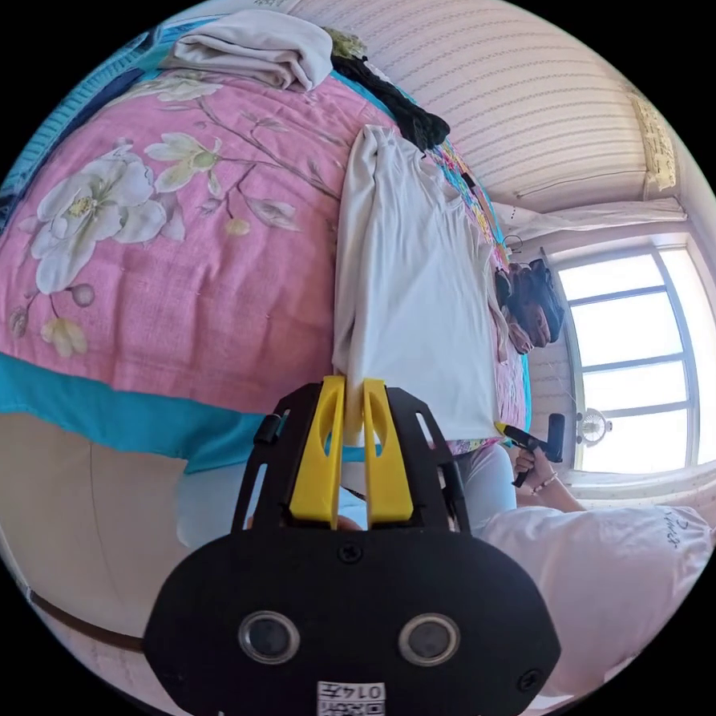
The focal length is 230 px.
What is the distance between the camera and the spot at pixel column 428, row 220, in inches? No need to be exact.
Roughly 16 inches.
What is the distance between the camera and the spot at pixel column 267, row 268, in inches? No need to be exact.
Roughly 6 inches.
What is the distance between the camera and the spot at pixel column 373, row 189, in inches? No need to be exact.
Roughly 10 inches.
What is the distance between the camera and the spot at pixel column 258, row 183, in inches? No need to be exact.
Roughly 6 inches.
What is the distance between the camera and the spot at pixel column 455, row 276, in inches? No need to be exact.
Roughly 17 inches.
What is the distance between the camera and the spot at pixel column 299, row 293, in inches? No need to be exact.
Roughly 7 inches.
